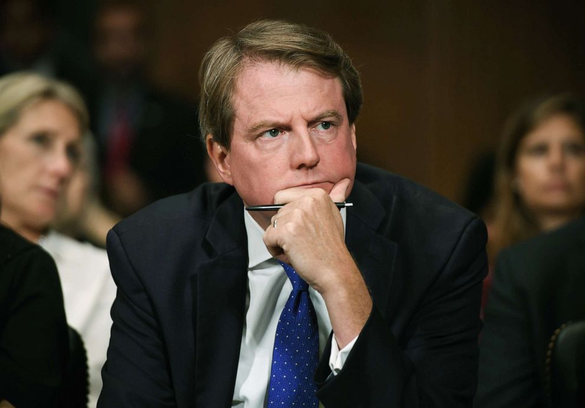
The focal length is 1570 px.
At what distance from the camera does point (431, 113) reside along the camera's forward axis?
1002 centimetres

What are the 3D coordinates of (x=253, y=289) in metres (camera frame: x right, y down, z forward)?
(-0.10, 0.21, 3.90)

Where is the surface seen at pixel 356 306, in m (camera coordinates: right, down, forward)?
(0.13, 0.21, 3.28)

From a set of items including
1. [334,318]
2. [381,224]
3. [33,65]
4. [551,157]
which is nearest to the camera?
[334,318]

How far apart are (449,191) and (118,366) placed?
21.2 feet

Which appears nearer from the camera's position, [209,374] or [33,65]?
[209,374]

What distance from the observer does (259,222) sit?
396cm

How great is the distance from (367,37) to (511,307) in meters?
5.50

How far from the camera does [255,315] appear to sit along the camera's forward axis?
12.6ft

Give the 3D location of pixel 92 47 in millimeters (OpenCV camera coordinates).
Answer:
(-1243, -970, 9750)

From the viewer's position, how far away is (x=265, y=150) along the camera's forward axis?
3.60 m

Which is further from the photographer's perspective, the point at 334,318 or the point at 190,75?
the point at 190,75

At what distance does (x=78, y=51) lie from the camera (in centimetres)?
970

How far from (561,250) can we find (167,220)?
1.36 meters

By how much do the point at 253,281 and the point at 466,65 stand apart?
6.36 metres

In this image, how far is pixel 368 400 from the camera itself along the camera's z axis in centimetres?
323

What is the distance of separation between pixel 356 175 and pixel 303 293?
59cm

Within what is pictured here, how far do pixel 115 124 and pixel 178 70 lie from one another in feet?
2.11

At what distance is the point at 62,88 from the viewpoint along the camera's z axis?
6516 millimetres

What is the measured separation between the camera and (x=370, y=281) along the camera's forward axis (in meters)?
3.71

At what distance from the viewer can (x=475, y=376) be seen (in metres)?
3.65

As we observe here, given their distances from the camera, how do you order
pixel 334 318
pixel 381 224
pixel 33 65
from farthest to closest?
pixel 33 65 > pixel 381 224 > pixel 334 318

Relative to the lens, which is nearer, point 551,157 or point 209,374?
point 209,374
